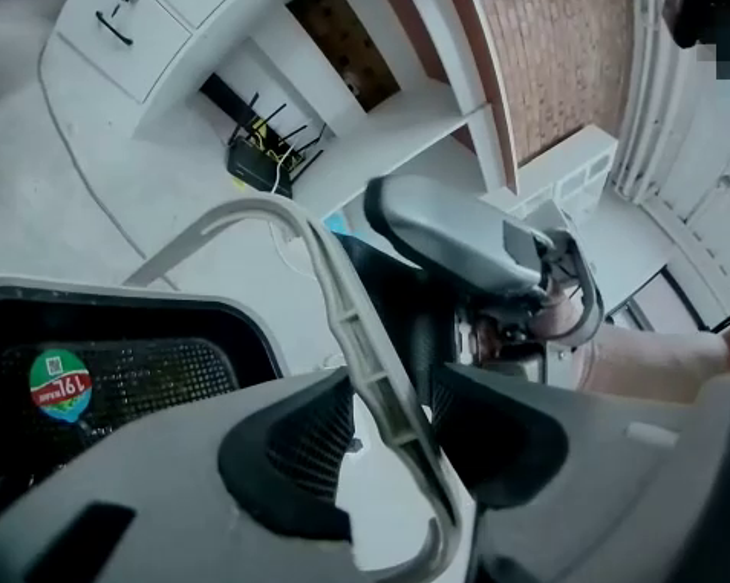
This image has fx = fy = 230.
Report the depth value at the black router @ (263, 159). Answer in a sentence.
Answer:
It's about 0.721 meters away.
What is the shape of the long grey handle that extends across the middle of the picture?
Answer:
The handle is a long, curved arch.
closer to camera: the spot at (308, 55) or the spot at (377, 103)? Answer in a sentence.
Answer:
The spot at (308, 55) is nearer the lens.
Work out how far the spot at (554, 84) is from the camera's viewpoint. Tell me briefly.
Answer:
Around 0.771 meters.
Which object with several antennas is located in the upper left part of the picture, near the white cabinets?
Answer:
A black router
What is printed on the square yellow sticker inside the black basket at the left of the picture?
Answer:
The sticker inside the black basket is not square and yellow; it is rounded and coloured green, red and blue, with "19L" printed on it upside down.
